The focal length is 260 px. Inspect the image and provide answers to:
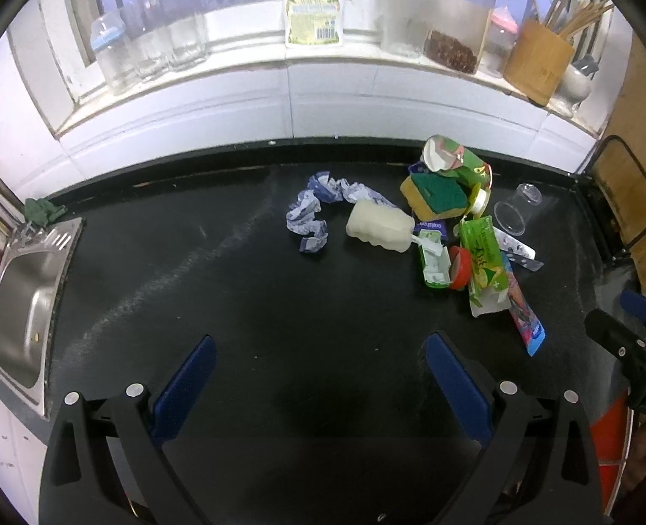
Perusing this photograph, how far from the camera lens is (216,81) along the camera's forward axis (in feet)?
0.854

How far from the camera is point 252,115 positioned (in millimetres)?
320

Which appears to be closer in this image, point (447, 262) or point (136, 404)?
point (136, 404)

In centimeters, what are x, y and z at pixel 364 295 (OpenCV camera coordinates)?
(4.8, 3.7, 29.3)

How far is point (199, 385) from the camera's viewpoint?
0.088m

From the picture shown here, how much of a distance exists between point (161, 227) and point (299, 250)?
0.220 m

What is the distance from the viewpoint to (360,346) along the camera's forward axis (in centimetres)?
26.7

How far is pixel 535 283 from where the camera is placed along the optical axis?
30.0cm

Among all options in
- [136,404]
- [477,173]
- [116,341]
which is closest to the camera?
[136,404]

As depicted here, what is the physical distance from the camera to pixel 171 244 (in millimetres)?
322

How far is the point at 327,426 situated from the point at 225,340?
0.472 ft

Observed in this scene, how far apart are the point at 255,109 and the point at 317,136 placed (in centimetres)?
10.4

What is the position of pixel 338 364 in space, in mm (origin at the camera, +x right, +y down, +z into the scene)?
(16, 107, 258)

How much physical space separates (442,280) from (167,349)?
33.2 centimetres

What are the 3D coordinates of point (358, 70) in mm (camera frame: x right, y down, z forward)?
(47, -247, 265)

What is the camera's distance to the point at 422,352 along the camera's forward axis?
263 mm

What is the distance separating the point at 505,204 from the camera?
36.8cm

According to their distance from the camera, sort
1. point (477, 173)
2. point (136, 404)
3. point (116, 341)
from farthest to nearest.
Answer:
point (477, 173)
point (116, 341)
point (136, 404)

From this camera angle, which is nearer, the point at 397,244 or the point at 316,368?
the point at 316,368

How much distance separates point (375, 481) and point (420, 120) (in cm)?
47.7

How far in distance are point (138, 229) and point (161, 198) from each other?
0.066 meters

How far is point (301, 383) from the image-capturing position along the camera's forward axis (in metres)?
0.248

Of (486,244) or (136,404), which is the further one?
(486,244)
